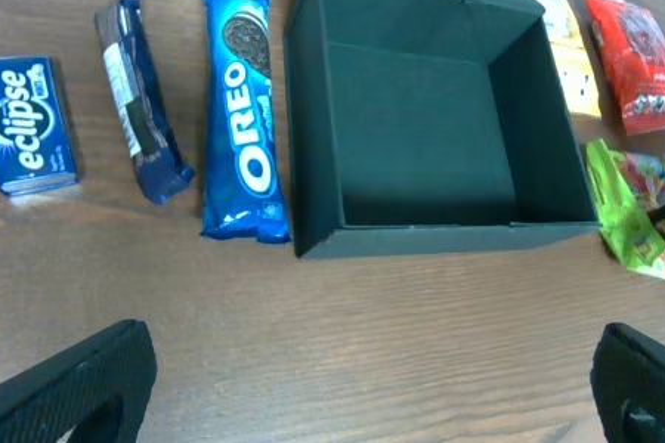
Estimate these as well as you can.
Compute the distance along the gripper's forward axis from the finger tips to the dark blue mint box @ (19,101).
7.5 inches.
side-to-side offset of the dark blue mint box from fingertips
Left 7.8 inches.
